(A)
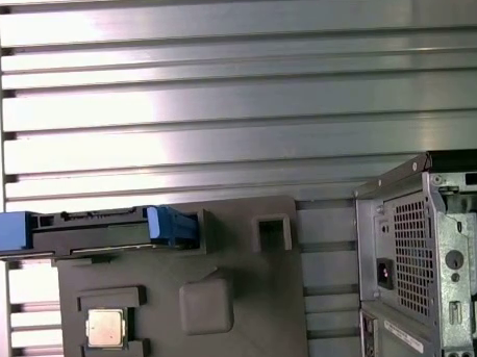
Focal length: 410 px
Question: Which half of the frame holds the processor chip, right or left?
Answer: left

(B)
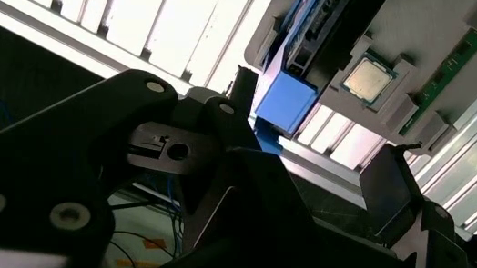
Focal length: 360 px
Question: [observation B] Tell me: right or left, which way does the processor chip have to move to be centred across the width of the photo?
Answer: left

